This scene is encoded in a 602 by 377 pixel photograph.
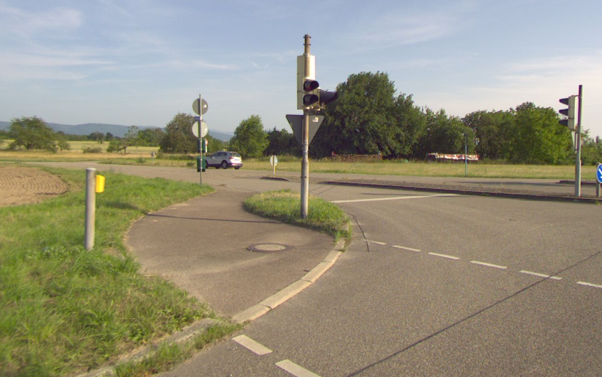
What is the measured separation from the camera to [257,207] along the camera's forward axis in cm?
1146

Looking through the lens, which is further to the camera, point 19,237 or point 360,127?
point 360,127

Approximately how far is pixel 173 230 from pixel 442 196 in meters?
10.3

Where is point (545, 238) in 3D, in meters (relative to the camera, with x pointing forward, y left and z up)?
(8.17, -4.32, -0.84)

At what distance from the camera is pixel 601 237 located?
8361mm

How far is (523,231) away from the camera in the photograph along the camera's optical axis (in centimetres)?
893

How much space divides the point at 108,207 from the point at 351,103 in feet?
227

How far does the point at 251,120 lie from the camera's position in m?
67.6

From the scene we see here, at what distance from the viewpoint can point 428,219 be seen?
10289 mm

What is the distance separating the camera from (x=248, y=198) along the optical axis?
13225 millimetres

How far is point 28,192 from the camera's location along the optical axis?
62.7 ft

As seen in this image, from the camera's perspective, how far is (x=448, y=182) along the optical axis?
75.1 ft

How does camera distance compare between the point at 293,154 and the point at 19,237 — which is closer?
the point at 19,237

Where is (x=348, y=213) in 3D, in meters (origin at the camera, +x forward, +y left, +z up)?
(10.56, -1.08, -0.55)

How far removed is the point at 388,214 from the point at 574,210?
523cm

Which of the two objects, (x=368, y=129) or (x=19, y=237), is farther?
(x=368, y=129)

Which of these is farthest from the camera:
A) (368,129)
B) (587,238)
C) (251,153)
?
(368,129)

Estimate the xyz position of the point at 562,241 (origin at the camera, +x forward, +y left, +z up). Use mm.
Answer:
(7960, -4506, -864)

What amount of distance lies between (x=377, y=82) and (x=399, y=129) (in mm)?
8965

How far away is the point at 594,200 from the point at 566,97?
11.8 ft

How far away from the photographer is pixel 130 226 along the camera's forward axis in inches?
350

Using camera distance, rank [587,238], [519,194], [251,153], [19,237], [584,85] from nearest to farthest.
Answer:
[19,237] < [587,238] < [584,85] < [519,194] < [251,153]

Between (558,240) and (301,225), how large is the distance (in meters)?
4.62
